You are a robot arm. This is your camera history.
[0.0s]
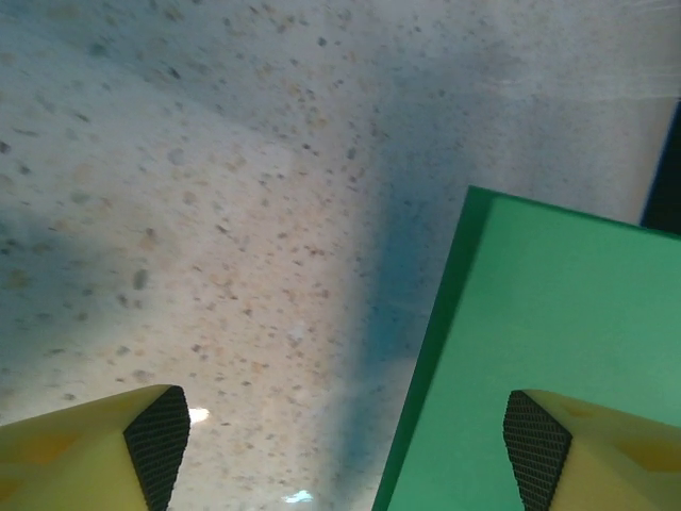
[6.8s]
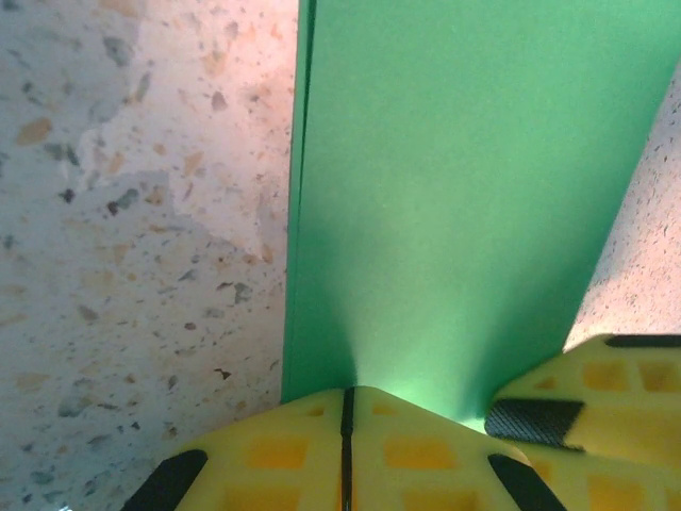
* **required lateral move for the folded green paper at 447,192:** Right
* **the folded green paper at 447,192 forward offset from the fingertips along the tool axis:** 1.1 cm
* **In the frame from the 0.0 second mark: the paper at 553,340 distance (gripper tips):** 8.0 cm
